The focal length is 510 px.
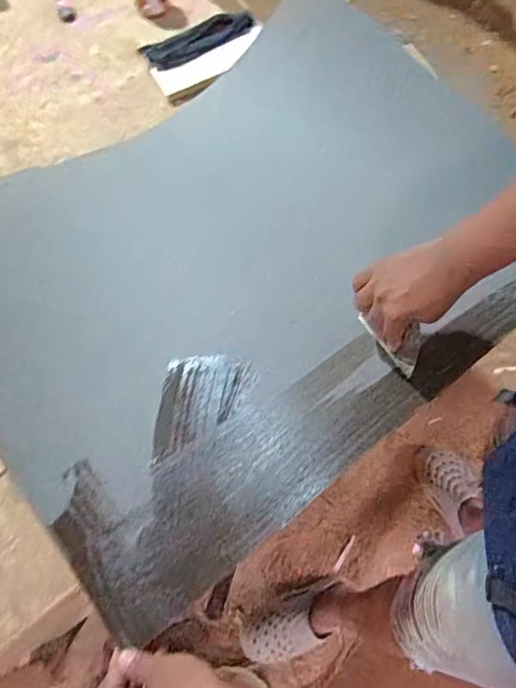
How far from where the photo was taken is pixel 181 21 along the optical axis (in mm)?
981

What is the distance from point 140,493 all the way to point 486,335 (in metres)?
0.47

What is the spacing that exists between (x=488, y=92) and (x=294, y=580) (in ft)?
6.08

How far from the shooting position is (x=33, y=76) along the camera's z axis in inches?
36.72

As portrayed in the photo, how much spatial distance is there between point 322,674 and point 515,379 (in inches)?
35.80

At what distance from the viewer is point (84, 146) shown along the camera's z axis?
0.87m

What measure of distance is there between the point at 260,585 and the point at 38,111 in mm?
1130

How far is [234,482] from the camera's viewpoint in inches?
24.04

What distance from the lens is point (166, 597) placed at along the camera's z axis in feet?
1.90

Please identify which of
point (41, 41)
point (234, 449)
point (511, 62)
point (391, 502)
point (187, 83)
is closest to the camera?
point (234, 449)

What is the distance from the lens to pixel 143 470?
621mm

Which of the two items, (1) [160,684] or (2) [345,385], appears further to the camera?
(2) [345,385]

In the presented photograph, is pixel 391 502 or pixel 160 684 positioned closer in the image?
pixel 160 684

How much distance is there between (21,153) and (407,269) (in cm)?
69.3

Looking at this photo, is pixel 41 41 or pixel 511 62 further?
pixel 511 62

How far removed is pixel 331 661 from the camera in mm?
1202

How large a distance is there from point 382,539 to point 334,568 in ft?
0.48

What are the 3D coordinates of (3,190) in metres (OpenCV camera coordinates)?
(-0.356, -0.219, 0.747)

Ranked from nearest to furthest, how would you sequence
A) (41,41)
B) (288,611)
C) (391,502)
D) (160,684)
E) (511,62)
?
(160,684), (41,41), (288,611), (391,502), (511,62)

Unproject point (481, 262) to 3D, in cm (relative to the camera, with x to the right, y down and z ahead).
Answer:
(22.3, -8.2, 48.5)

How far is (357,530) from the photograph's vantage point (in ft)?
4.28

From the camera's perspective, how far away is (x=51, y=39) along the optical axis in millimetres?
971

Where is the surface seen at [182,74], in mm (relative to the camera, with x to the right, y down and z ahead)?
(-128, -467, 871)
